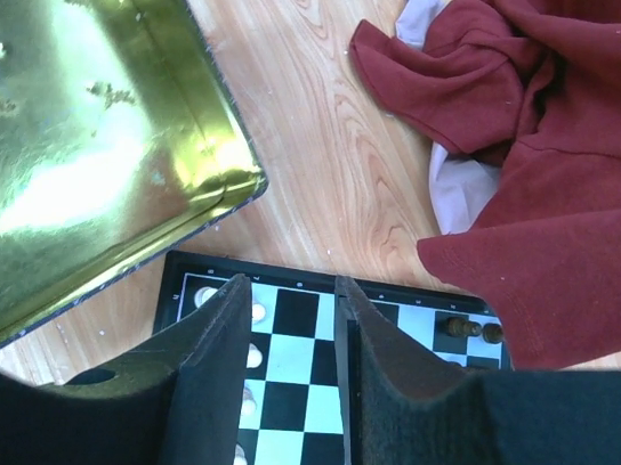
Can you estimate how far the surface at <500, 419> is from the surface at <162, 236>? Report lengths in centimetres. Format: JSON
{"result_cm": 24.7}
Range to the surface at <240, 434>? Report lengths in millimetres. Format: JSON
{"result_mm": 325}
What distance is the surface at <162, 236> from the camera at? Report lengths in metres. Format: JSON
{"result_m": 0.261}
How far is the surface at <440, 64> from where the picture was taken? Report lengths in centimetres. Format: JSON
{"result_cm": 35.0}
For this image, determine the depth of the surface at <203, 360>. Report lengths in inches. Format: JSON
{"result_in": 3.3}
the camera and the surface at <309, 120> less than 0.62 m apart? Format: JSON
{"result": true}
